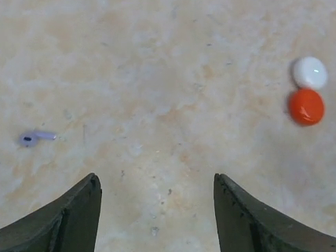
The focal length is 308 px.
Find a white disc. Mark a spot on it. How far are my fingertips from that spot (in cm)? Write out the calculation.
Where the fingertips would meet: pixel (158, 182), depth ~ 14.9 cm
White disc: pixel (309, 71), depth ~ 40.5 cm
Ahead = object depth - fingertip depth = 40.5 - 14.9 = 25.6 cm
Right of the fingertips ~ 20.3 cm
Down from the fingertips ~ -11.3 cm
Straight-line distance = sqrt(ahead**2 + right**2 + down**2) = sqrt(25.6**2 + 20.3**2 + (-11.3)**2) = 34.6 cm
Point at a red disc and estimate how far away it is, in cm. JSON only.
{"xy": [307, 107], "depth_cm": 38.9}
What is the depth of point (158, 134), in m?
0.334
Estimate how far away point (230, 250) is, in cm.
11.4
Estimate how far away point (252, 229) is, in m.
0.087
